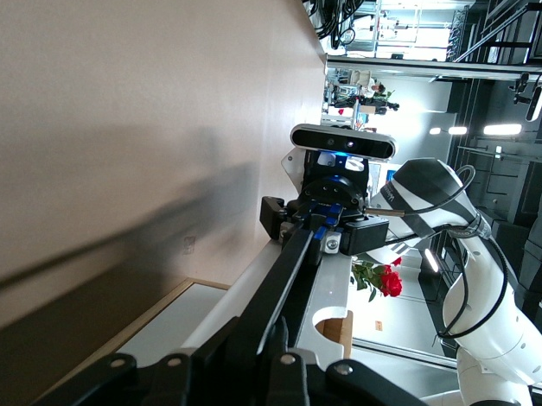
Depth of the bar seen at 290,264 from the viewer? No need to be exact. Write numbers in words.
Twenty centimetres
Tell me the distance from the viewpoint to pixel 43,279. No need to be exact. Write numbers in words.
Twenty-two centimetres
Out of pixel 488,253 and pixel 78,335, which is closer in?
Pixel 78,335
